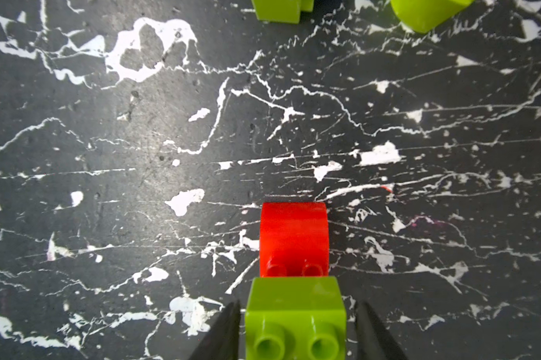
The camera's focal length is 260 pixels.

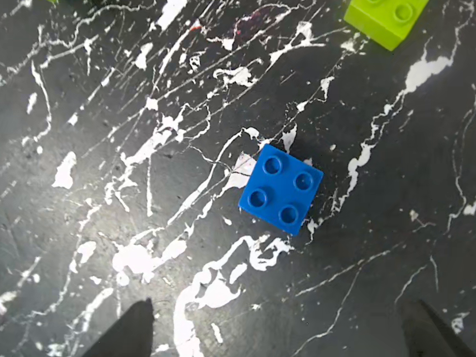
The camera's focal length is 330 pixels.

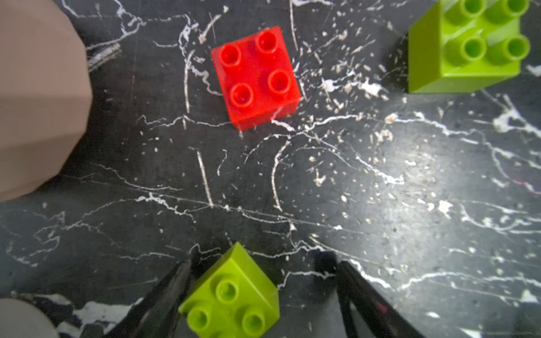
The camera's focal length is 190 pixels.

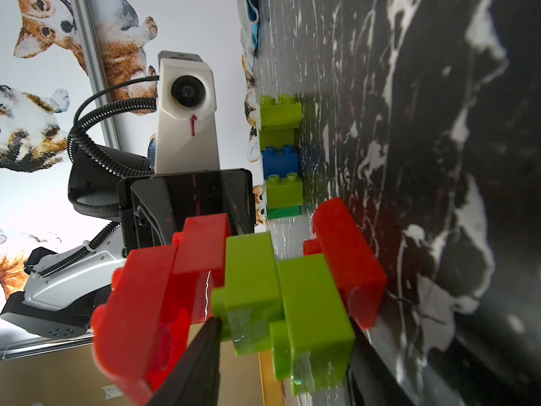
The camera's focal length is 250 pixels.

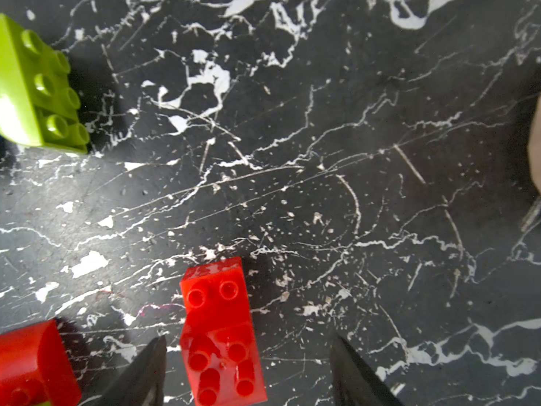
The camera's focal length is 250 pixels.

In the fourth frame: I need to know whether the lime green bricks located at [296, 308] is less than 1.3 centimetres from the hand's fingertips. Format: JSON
{"answer": false}
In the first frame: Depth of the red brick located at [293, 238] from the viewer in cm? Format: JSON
{"answer_cm": 11.2}
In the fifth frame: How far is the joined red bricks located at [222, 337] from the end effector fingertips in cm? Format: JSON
{"answer_cm": 1.8}
